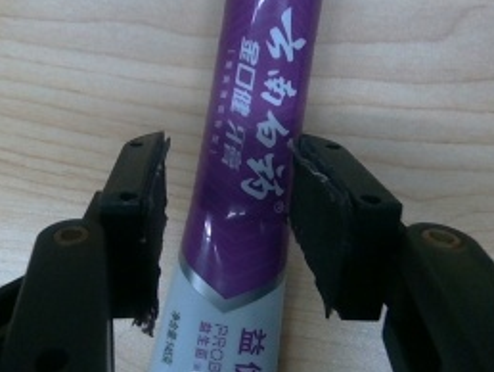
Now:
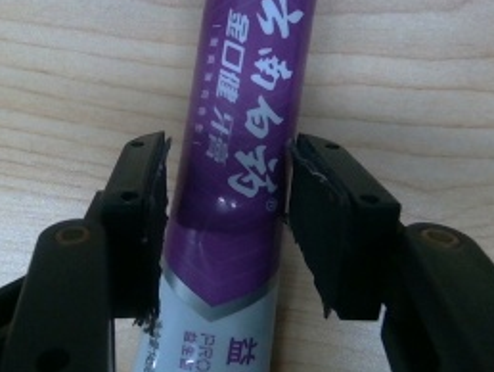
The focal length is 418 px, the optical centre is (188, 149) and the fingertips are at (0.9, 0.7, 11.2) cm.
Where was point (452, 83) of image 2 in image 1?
[439, 104]
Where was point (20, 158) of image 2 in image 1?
[51, 168]
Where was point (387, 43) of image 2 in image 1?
[381, 68]
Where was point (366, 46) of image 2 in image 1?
[362, 71]
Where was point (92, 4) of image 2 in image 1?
[120, 33]
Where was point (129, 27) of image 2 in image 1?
[152, 53]
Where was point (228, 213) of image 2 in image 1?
[240, 214]
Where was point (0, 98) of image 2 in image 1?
[36, 114]
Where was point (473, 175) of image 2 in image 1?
[460, 186]
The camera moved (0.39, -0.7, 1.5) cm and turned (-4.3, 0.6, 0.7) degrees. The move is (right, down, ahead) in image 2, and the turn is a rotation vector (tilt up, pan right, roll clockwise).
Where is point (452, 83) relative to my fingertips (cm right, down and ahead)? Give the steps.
In image 1: (439, 104)
Lens distortion: small
Without the rotation = (439, 104) rotated by (4.3, -0.6, -0.7) degrees = (435, 69)
Parallax in x = 435 - 452 = -17 px
Pixels from centre = 435 - 188 = 247 px
Depth = (focal length * move right - pixels from centre * move ahead) / parallax = (418 * 0.39 - 247 * 1.5) / (-17) = (163.02 - 370.5) / (-17) = -207.48 / (-17) = 12.2 cm
Right of the camera = (x - centre x) * depth / focal length = (452 - 188) * 12.2 / 418 = 7.7 cm
Down from the camera = (y - centre y) * depth / focal length = (83 - 149) * 12.2 / 418 = -1.9 cm
Offset = (right, down, depth) - fingertips = (7.7, -1.9, 12.2) - (0.9, 0.7, 11.2) = (6.8, -2.6, 1.0) cm
Is that point where the fingertips would close? no
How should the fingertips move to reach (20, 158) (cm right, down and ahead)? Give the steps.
In image 1: (51, 168)
Lens distortion: small
Without the rotation = (51, 168) rotated by (4.3, -0.6, -0.7) degrees = (46, 138)
Parallax in x = 46 - 20 = 26 px
Pixels from centre = 46 - 188 = -142 px
Depth = (focal length * move right - pixels from centre * move ahead) / parallax = (418 * 0.39 - (-142) * 1.5) / 26 = (163.02 - (-213)) / 26 = 376.02 / 26 = 14.5 cm
Right of the camera = (x - centre x) * depth / focal length = (20 - 188) * 14.5 / 418 = -5.8 cm
Down from the camera = (y - centre y) * depth / focal length = (158 - 149) * 14.5 / 418 = 0.3 cm
Offset = (right, down, depth) - fingertips = (-5.8, 0.3, 14.5) - (0.9, 0.7, 11.2) = (-6.7, -0.4, 3.3) cm
Is that point where the fingertips would close? no
